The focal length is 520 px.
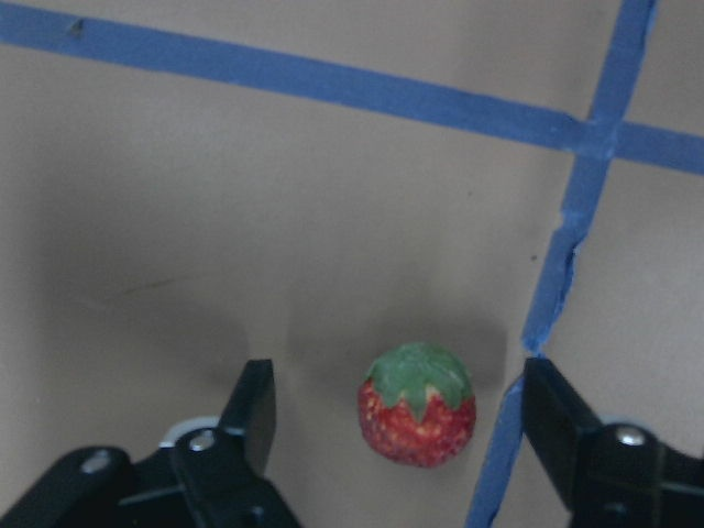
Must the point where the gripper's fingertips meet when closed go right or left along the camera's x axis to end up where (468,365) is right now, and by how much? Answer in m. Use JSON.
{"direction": "right", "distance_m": 0.021}

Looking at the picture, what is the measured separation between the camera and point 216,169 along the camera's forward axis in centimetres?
13.9

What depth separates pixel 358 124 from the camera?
0.137m

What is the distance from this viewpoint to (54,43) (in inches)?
5.16

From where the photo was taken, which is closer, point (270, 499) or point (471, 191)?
point (270, 499)

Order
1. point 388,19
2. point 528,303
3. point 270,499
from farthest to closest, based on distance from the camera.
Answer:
point 528,303
point 388,19
point 270,499

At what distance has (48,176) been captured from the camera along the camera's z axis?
0.140m

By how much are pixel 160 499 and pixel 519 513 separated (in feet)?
0.399

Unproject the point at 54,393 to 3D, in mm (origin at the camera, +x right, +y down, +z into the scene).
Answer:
(-93, 40, 156)

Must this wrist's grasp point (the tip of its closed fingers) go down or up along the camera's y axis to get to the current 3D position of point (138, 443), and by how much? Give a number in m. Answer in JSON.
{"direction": "down", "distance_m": 0.018}

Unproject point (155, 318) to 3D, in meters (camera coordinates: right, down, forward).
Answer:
(-0.060, 0.016, 0.150)

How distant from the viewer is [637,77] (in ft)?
0.440

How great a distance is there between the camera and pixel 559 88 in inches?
5.30

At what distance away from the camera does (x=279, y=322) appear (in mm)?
151

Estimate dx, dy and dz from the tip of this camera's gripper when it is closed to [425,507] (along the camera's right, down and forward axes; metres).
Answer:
(0.010, 0.042, 0.009)

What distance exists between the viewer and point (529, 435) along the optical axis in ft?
0.485

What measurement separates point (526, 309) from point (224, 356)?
9.0 cm

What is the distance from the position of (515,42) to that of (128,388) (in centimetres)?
14.7

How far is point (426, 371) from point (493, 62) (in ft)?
0.267

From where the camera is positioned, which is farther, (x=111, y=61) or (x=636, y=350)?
(x=636, y=350)

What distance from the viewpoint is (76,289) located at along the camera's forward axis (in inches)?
5.81

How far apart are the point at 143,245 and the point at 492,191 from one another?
98mm

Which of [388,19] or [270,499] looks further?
[388,19]

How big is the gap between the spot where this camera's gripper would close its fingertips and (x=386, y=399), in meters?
0.029

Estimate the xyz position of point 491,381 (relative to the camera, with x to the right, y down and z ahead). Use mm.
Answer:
(40, 36, 157)

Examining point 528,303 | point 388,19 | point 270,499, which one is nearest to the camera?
point 270,499
